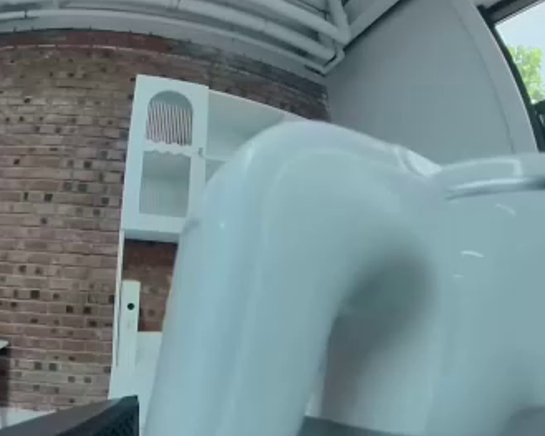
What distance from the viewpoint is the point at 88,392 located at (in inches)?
31.41

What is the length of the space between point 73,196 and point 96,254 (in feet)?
1.05

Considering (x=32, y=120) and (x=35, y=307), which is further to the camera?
(x=32, y=120)

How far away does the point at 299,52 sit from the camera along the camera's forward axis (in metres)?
1.74

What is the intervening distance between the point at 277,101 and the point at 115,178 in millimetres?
1199

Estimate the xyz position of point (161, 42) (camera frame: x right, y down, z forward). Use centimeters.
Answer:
(-60.5, -118.1, 141.6)

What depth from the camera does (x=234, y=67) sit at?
1.65 metres

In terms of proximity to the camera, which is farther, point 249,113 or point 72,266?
point 249,113

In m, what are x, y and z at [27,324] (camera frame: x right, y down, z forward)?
(-1.106, 0.467, 0.708)

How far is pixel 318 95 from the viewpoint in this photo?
2.02m

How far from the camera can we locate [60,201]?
922 millimetres

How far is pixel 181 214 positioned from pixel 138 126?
397 millimetres

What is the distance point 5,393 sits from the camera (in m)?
0.54

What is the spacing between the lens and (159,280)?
1.12 m

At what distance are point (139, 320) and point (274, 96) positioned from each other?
5.434ft

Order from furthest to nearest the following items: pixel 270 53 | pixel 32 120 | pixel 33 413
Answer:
pixel 270 53 → pixel 32 120 → pixel 33 413

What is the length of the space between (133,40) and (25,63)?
2.231 ft

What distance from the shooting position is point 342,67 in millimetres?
1953

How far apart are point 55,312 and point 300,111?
1.98 m

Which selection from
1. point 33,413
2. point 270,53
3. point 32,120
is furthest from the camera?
point 270,53

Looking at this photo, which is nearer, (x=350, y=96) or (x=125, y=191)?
(x=125, y=191)

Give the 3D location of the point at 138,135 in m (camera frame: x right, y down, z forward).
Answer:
(-0.490, -0.346, 0.878)

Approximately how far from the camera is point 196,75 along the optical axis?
147.8 centimetres
